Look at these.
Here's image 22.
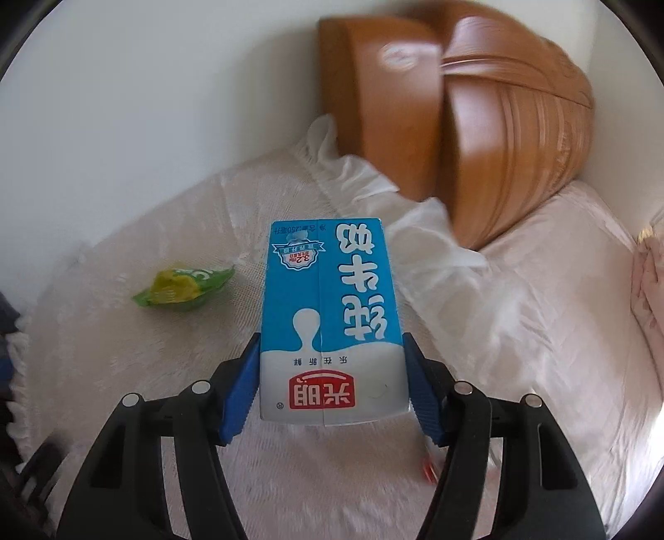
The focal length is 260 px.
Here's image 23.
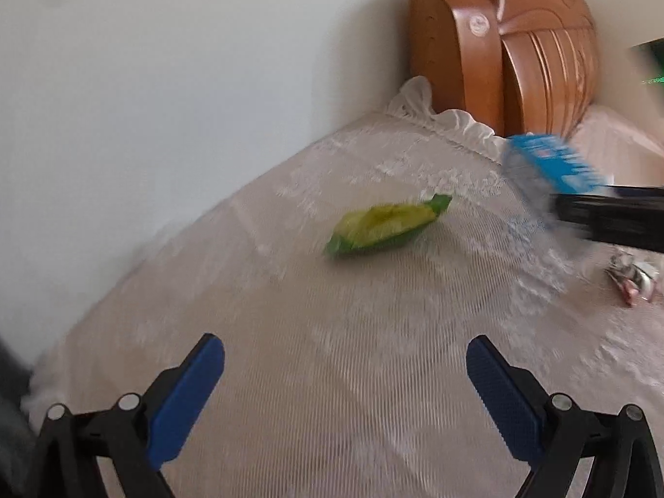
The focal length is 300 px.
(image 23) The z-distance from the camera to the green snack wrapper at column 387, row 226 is 24.1 cm.
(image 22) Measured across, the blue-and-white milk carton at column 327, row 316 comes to 5.6 cm.
